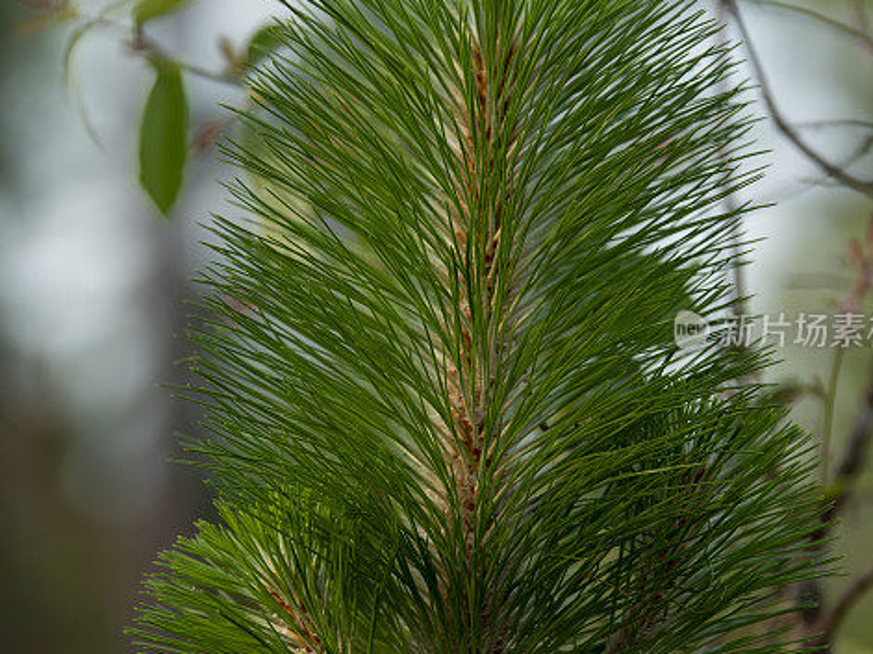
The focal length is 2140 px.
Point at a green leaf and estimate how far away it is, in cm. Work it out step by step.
Pixel: (164, 136)
Edges: (164, 213), (167, 58)
Apparent size = sqrt((167 - 164)**2 + (213 - 58)**2) = 155 px
Real size ~ 7.5 cm
Depth = focal length * real size / apparent size = 2140 * 7.5 / 155 = 103.5 cm
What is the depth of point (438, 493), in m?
0.822
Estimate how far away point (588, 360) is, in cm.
82.0
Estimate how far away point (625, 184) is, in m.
0.830
